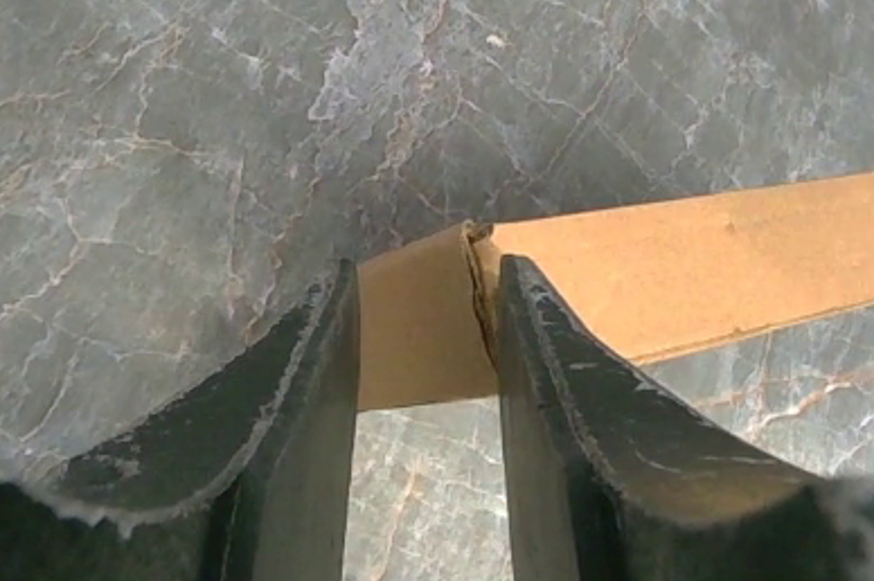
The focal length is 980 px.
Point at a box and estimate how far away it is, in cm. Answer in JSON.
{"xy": [697, 271], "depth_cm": 17.0}
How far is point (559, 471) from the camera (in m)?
0.074
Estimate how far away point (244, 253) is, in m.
0.217
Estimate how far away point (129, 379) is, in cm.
19.9
